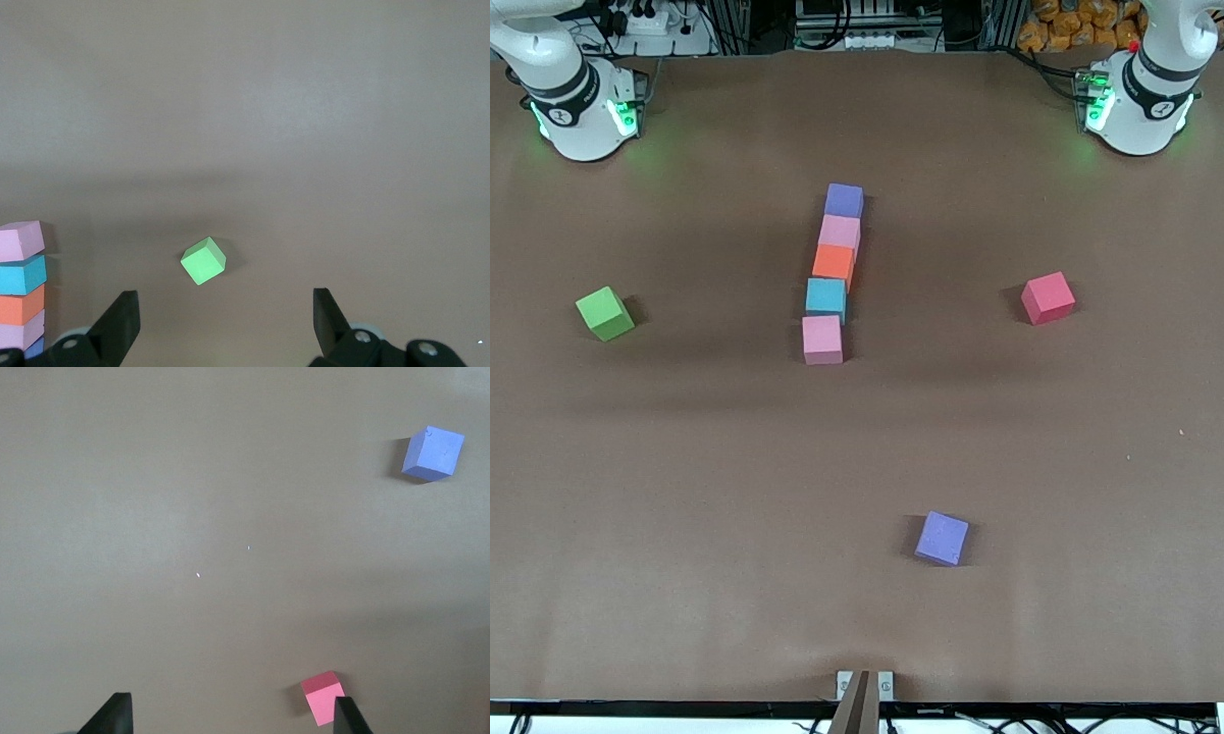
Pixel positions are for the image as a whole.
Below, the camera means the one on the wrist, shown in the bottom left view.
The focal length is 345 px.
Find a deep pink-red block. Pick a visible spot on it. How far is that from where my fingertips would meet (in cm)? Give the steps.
Where the fingertips would meet: at (233, 713), depth ≈ 16.4 cm
Deep pink-red block: at (323, 697), depth ≈ 56.4 cm
Ahead = object depth - fingertip depth = 56.4 - 16.4 = 40.0 cm
Right of the fingertips ≈ 12.3 cm
Down from the fingertips ≈ 12.5 cm
Straight-line distance = √(ahead² + right² + down²) = √(40.0² + 12.3² + 12.5²) = 43.7 cm
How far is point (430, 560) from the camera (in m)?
0.60
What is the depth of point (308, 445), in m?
0.58
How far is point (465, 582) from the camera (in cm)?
60.7
